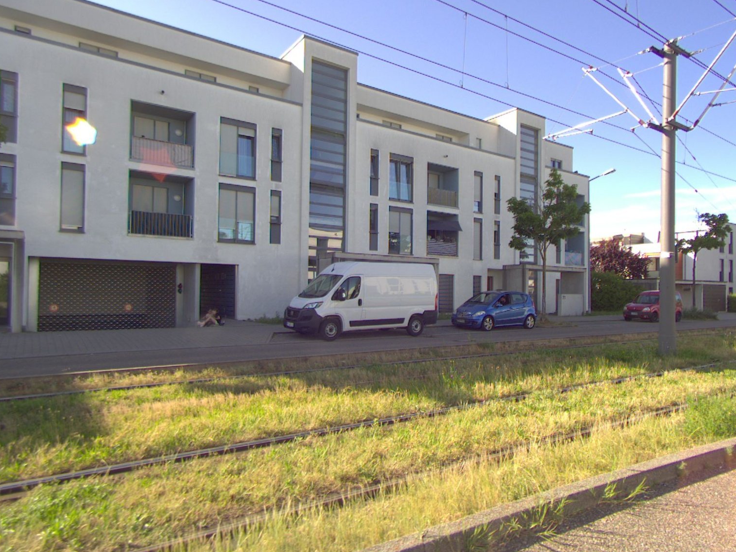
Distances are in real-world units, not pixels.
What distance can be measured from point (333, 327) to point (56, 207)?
1139cm

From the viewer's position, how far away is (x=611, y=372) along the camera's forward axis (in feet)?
28.5

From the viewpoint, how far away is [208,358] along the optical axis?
28.2ft

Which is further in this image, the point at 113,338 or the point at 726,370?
the point at 113,338

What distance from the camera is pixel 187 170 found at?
2013 cm

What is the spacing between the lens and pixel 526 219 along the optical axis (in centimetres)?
2301

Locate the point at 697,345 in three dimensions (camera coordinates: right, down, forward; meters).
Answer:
(7.77, 1.58, 11.36)

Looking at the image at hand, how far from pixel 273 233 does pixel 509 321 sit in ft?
37.4

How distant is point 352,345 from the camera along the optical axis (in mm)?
11708

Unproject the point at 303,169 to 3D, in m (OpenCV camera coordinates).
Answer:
(-3.14, -4.91, 23.12)

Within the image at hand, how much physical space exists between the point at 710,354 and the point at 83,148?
20.8m

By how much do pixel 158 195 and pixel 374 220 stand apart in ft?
34.7

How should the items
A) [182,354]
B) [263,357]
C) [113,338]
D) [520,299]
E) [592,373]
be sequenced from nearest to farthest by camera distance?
[592,373] → [263,357] → [182,354] → [113,338] → [520,299]

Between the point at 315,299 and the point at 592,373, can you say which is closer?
the point at 592,373

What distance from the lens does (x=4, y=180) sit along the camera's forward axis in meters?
16.9

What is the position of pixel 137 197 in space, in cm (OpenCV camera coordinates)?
(-982, -321, 2038)

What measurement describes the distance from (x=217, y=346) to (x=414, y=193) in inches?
710

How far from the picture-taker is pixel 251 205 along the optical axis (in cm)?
2169

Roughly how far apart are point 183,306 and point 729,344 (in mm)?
19798

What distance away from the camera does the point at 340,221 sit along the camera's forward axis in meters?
24.5

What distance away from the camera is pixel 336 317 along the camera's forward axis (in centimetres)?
1550

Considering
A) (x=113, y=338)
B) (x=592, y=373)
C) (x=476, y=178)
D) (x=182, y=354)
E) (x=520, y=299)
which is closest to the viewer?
(x=592, y=373)

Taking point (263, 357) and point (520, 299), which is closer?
point (263, 357)
